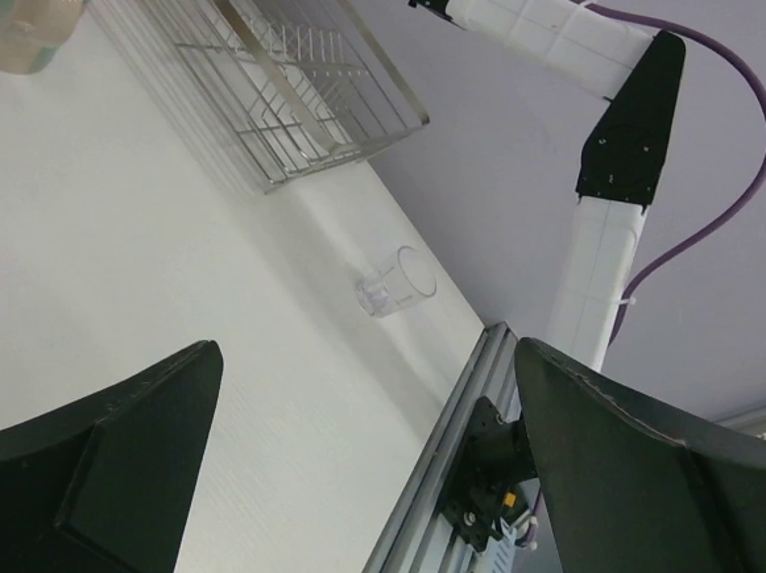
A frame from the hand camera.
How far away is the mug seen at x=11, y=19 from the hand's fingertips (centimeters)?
36.7 cm.
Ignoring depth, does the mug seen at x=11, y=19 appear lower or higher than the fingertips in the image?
Higher.
